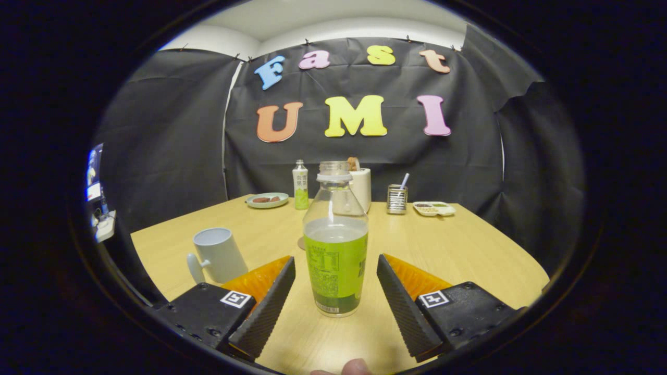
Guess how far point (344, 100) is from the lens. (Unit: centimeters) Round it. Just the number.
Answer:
79
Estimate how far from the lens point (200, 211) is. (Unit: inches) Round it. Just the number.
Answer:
24
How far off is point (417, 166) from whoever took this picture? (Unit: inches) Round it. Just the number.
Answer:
30
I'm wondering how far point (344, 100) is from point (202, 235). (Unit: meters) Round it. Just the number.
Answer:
0.92
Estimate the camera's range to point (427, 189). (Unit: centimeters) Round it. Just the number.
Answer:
77
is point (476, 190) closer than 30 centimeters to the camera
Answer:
No
